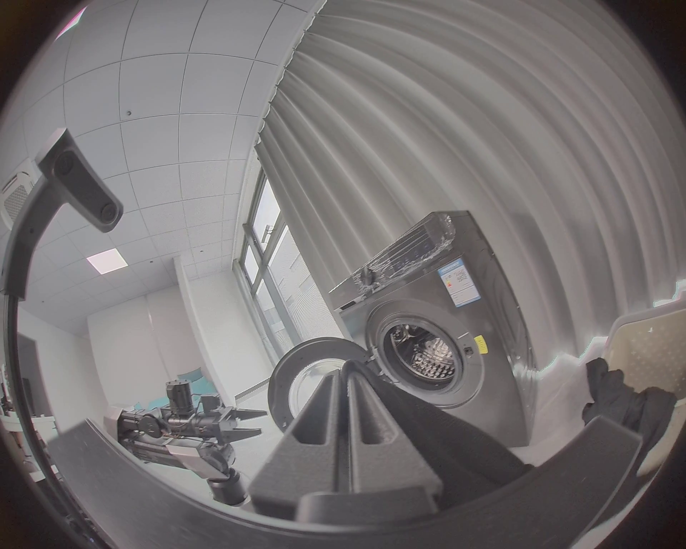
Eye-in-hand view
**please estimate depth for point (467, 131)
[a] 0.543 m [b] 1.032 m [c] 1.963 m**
a

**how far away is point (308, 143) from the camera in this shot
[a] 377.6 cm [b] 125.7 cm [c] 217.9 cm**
b

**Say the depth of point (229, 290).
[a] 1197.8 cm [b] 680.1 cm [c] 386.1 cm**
c

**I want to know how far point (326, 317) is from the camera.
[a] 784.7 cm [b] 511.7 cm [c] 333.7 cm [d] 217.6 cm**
d

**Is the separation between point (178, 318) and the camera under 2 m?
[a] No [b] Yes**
a

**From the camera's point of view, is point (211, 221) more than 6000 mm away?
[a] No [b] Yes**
a

